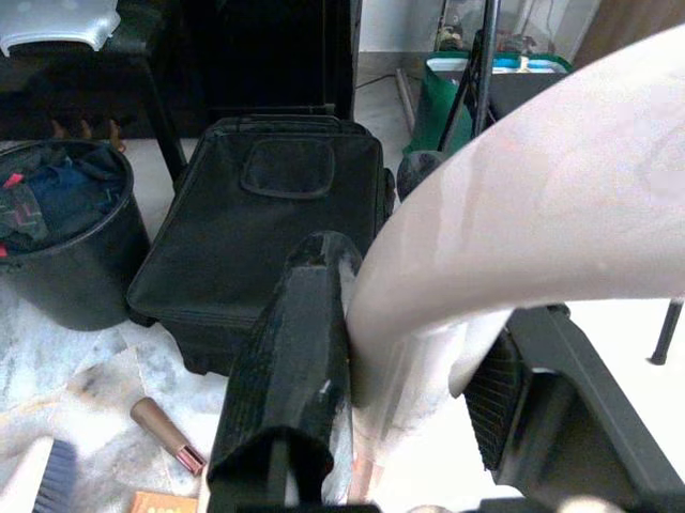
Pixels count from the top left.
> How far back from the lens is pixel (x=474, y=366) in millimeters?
67 millimeters
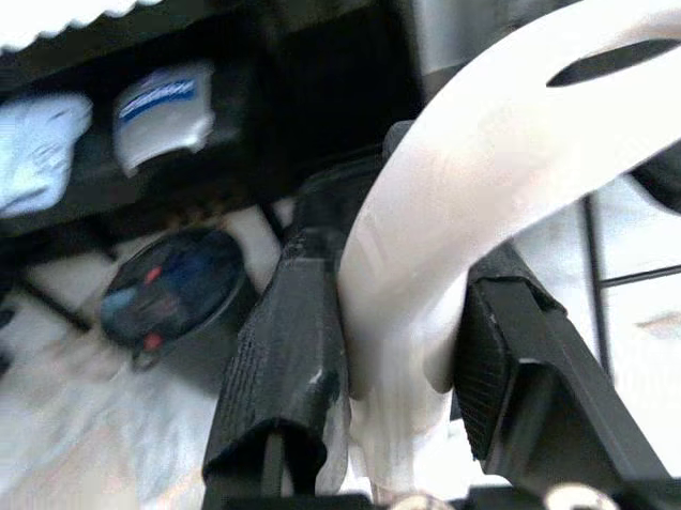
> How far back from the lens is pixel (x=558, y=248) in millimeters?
909 millimeters
